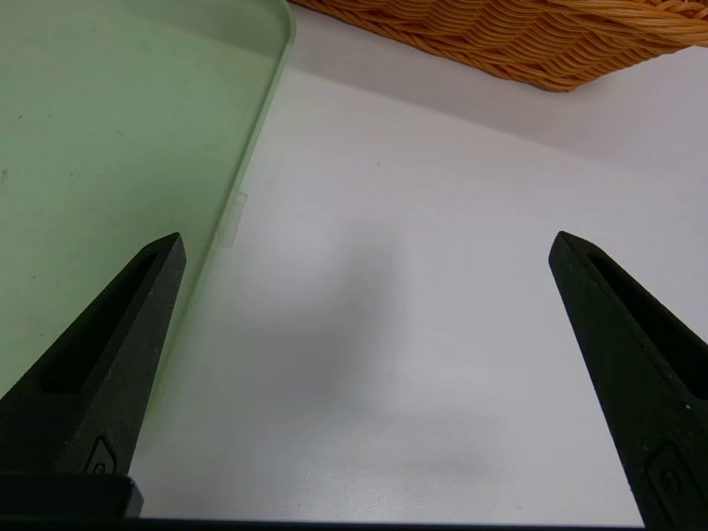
| distance from camera to the spot at pixel <332, 128> | 26 centimeters |
| camera range to the spot at pixel <236, 241> | 23 centimeters |
| camera depth of the spot at pixel <305, 315> | 23 centimeters |
| d(the spot at pixel <236, 241>, the spot at pixel <534, 195>) | 17 centimeters |
| viewer distance to the spot at pixel <258, 69> | 26 centimeters |
| Euclidean distance the spot at pixel <305, 315> to the spot at pixel <11, 38> | 21 centimeters |
| the spot at pixel <539, 244> depth estimate | 27 centimeters |
